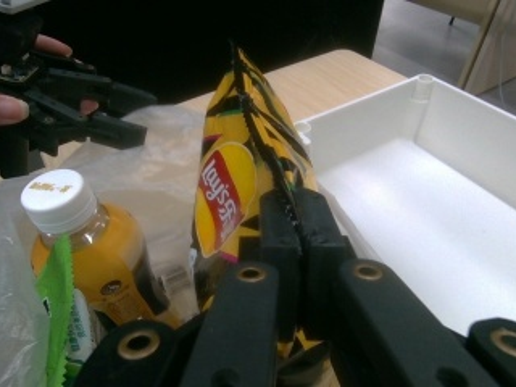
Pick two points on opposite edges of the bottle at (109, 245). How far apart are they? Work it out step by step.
True size ≈ 4.6 cm
Endpoints: (76, 288), (131, 218)
Apparent size = sqrt((131 - 76)^2 + (288 - 218)^2) = 89 px
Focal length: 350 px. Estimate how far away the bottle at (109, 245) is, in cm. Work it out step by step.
Distance = focal length * true size / apparent size = 350 * 4.6 / 89 = 18.1 cm
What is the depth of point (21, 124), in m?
0.24
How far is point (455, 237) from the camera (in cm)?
33.7
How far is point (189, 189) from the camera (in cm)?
27.4
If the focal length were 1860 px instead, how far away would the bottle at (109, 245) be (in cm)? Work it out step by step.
Distance = focal length * true size / apparent size = 1860 * 4.6 / 89 = 96.1 cm
